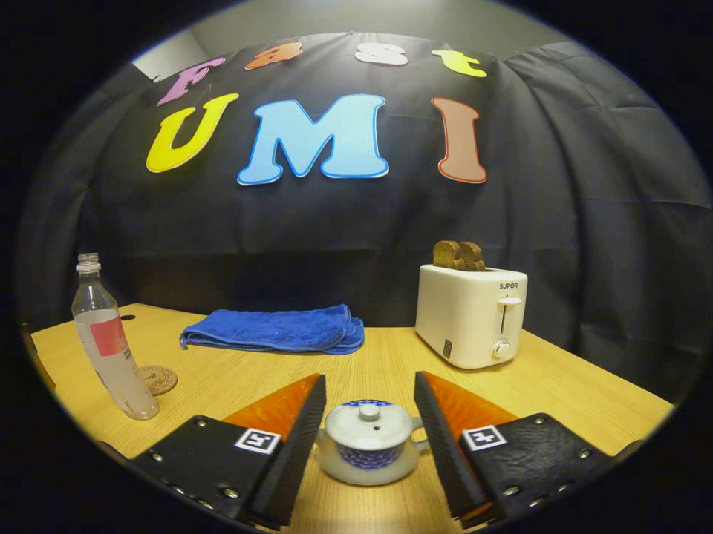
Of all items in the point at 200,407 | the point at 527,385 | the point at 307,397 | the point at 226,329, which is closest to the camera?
the point at 307,397

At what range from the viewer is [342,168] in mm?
493

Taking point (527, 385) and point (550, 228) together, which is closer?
point (527, 385)

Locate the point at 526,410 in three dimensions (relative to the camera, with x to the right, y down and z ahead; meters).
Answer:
(0.192, 0.185, 0.168)

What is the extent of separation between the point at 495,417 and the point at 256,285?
529mm

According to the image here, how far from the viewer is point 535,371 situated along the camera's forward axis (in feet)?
0.806

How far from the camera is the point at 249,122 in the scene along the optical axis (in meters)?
0.475

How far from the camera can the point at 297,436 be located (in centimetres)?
7.2

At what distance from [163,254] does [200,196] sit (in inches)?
8.26

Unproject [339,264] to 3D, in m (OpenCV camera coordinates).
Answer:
(-0.036, -0.006, 0.509)

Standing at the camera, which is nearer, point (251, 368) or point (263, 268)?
point (251, 368)

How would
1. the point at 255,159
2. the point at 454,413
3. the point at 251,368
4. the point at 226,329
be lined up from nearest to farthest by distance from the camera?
1. the point at 454,413
2. the point at 251,368
3. the point at 226,329
4. the point at 255,159

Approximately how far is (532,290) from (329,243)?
0.549m

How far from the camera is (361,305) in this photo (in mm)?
519

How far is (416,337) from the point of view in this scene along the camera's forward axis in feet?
1.464

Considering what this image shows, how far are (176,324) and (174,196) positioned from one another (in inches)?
14.55

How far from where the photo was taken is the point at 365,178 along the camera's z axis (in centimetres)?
49.8

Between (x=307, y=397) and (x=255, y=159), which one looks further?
(x=255, y=159)

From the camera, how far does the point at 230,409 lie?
0.643 feet

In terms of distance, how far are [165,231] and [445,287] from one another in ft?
2.209

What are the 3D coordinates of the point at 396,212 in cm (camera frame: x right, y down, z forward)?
(8.7, -13.7, 50.6)

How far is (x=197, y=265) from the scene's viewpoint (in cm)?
49.5

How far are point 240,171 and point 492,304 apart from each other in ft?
1.942
